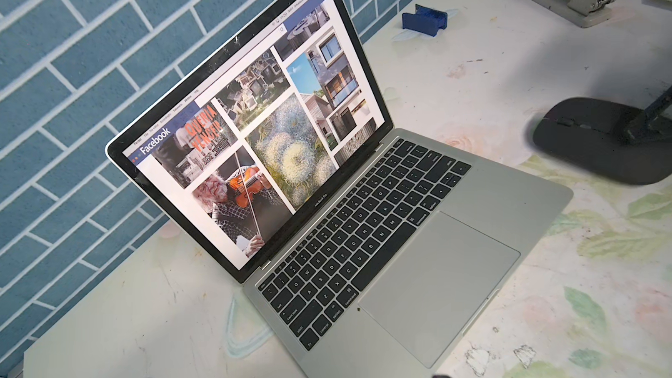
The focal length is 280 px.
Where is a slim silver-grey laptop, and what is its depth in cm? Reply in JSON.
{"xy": [372, 231], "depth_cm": 33.9}
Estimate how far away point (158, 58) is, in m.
0.39
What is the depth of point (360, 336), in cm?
28.4
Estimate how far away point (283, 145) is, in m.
0.33
